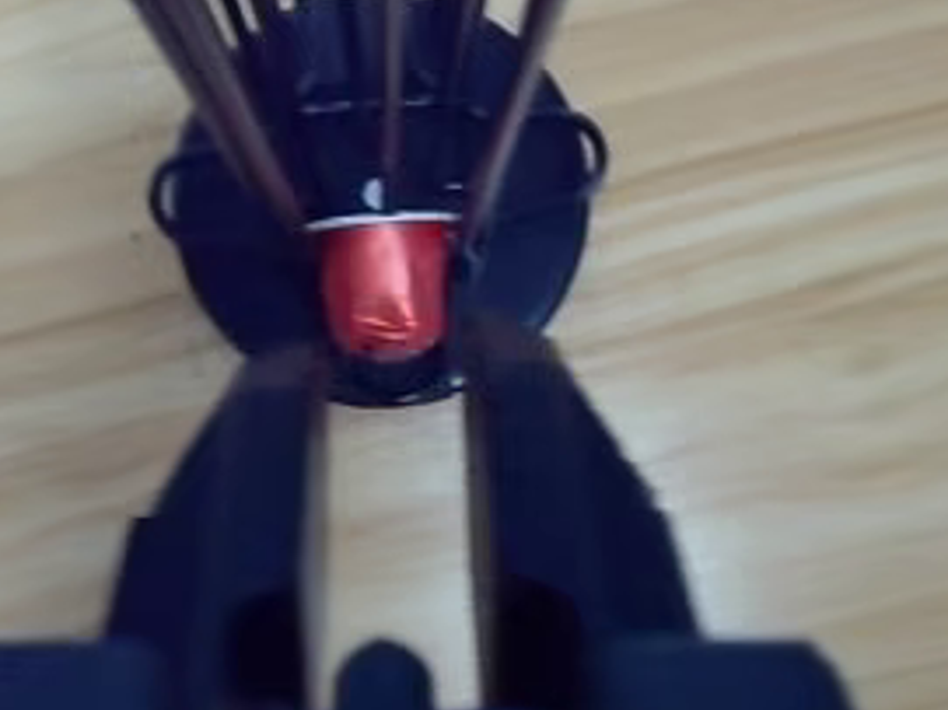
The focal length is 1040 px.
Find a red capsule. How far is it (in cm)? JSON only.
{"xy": [386, 271], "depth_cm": 22.0}
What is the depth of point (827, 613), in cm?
27.6
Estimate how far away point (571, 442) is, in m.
0.09
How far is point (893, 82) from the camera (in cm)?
28.2
